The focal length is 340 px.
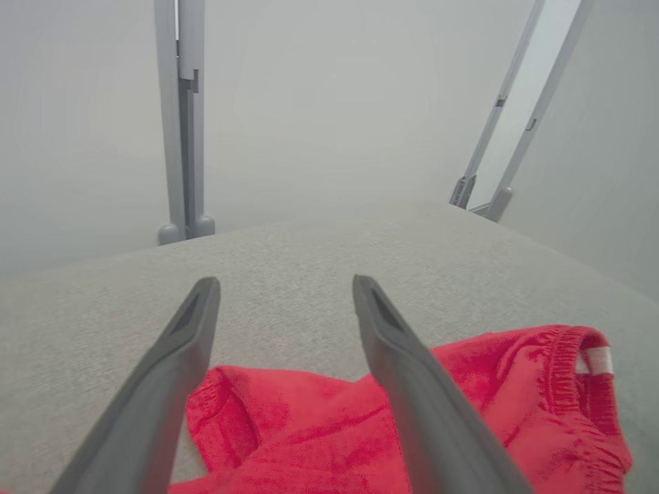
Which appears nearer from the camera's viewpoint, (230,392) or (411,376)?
(411,376)

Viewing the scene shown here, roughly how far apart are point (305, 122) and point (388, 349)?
2.264 feet

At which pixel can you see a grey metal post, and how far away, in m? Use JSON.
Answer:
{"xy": [184, 123], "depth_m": 0.555}

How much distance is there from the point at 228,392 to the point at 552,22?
1.273 m

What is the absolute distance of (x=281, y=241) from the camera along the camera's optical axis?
0.384 meters

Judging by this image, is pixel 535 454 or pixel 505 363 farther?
pixel 505 363

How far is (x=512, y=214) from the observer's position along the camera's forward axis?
1144 mm

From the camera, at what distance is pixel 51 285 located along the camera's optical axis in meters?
0.258

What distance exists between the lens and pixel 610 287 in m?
0.437

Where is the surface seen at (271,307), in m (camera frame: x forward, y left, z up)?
(0.275, 0.048, -0.050)

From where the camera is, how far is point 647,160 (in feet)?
2.860

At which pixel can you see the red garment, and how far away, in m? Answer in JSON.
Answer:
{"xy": [506, 397], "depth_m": 0.187}

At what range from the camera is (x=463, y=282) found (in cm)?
36.6

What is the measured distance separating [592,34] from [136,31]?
106.8 cm

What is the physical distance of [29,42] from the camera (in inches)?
14.50

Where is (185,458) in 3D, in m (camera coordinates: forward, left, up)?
(0.159, 0.074, -0.109)

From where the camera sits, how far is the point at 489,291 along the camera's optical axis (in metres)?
0.360

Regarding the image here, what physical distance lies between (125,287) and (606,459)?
32.7 cm

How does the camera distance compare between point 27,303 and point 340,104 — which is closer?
point 27,303
